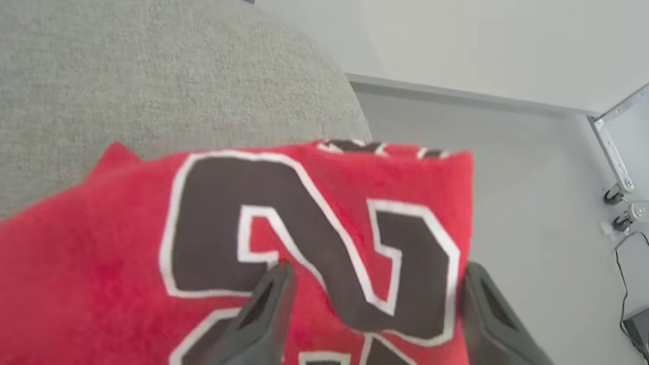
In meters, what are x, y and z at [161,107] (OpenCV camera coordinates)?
(-0.095, -0.043, 0.245)

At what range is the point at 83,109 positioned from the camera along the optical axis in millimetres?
228

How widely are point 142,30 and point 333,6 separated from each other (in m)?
0.361

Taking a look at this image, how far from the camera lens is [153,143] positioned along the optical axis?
231mm

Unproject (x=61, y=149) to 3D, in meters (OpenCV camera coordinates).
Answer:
(-0.130, -0.016, 0.210)

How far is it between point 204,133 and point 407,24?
47.8 centimetres

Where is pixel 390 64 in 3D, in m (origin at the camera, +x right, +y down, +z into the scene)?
(0.115, -0.201, 0.687)

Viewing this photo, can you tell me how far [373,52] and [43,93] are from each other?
516 mm

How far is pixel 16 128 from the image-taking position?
0.682ft

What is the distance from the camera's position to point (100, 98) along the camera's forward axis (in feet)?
0.769

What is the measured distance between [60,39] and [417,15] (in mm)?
499

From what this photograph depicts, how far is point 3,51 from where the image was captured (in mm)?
229

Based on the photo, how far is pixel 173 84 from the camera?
0.254 metres

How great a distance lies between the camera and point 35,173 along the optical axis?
199 millimetres

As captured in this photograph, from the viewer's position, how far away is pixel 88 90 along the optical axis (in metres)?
0.234

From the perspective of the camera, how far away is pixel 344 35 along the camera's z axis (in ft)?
2.024
